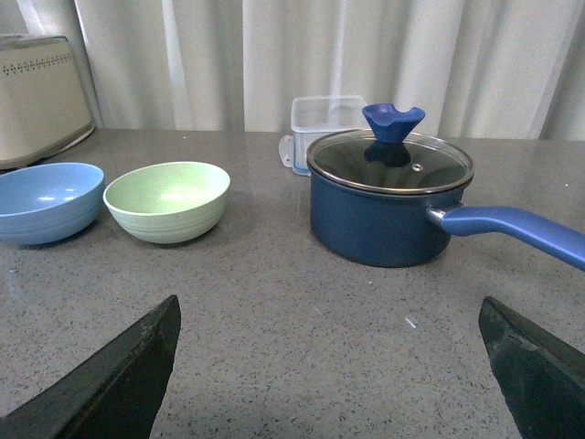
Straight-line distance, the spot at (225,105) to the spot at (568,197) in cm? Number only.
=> 61.5
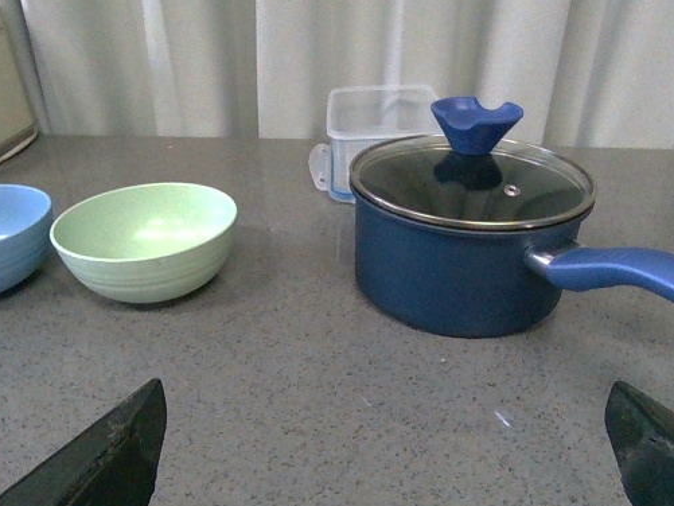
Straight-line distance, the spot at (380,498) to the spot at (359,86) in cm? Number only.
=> 59.3
